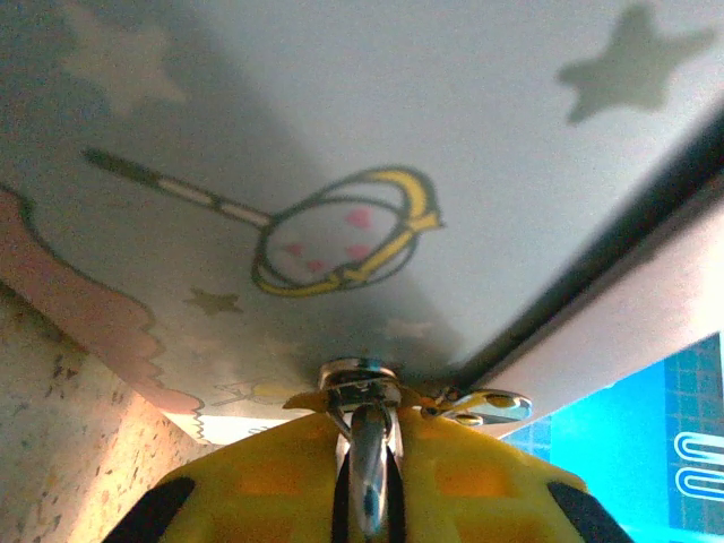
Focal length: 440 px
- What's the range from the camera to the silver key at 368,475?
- About 6.2 cm.
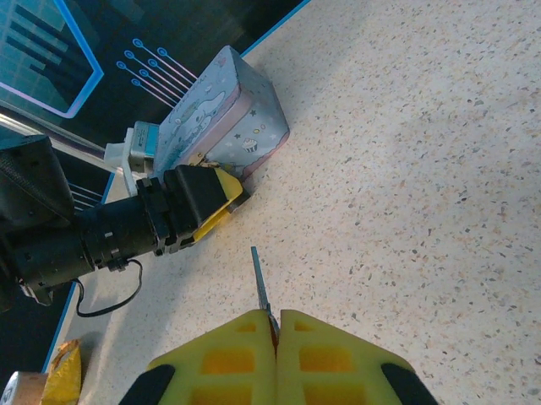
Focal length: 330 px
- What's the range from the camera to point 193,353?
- About 6.8 cm.
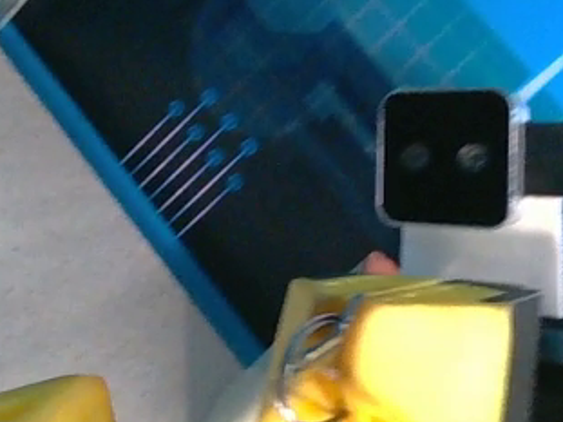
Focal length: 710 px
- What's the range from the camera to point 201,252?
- About 82.3 cm.
